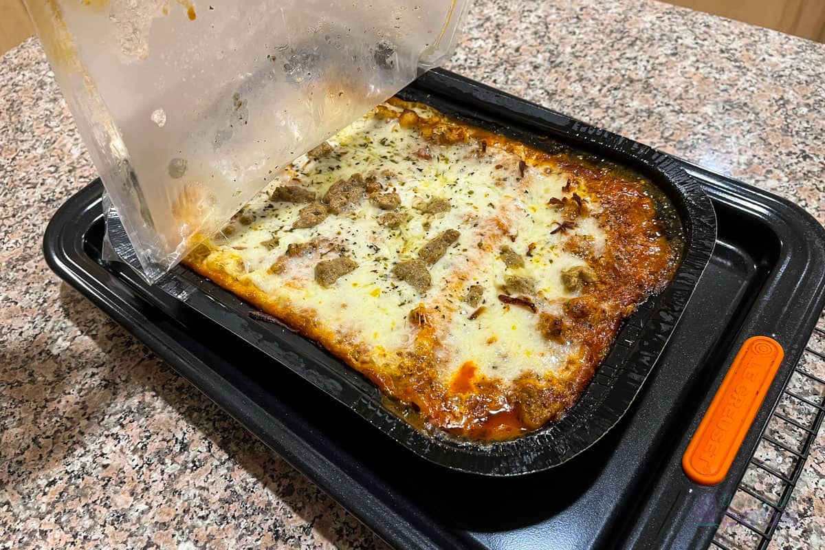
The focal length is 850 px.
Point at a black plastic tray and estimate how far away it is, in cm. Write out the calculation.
Pixel: (613, 367)
Endpoints: (159, 305), (712, 227)
Span in pixels = sqrt((712 - 159)**2 + (305 - 227)**2) = 558 px
Physical span ~ 27.2 cm
Depth = focal length * physical span / span in pixels = 850 * 27.2 / 558 = 41.4 cm
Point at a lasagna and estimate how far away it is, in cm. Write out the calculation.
Pixel: (452, 263)
Endpoints: (209, 238), (658, 288)
Span in pixels = sqrt((658 - 209)**2 + (288 - 238)**2) = 452 px
Physical span ~ 24.3 cm
Depth = focal length * physical span / span in pixels = 850 * 24.3 / 452 = 45.7 cm
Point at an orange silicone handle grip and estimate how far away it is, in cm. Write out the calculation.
Pixel: (733, 410)
Endpoints: (694, 482), (771, 338)
Span in pixels = sqrt((771 - 694)**2 + (482 - 338)**2) = 163 px
Physical span ~ 7.6 cm
Depth = focal length * physical span / span in pixels = 850 * 7.6 / 163 = 39.6 cm
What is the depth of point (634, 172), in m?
0.489
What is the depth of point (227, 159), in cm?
43.8
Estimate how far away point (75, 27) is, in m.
0.347
